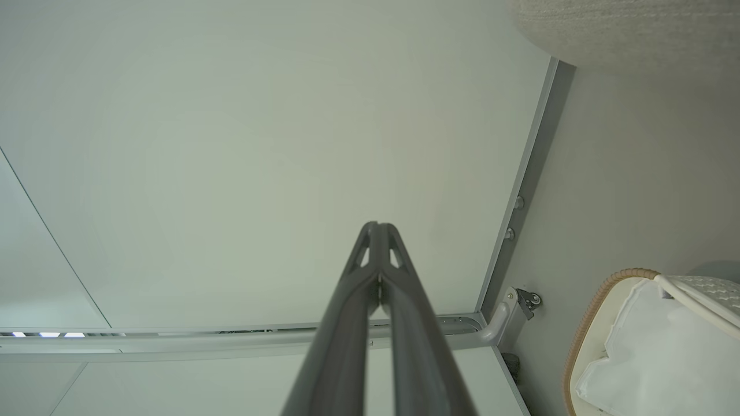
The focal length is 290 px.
<question>So how far away from us is the spot at column 196, row 212 in this picture? Use centimeters. A rough figure will do. Just the number.</question>
<answer>66</answer>
<question>Of the two, the spot at column 209, row 223 and the spot at column 73, row 51, which is closest to the camera?</question>
<answer>spot at column 73, row 51</answer>
<question>How far into the scene is the spot at column 291, row 164, counting from the camera? Use centimeters. A rough figure will do. Just the number.</question>
<answer>63</answer>
<question>The spot at column 573, row 247 closer than 140 centimetres to the lens?</question>
<answer>Yep</answer>
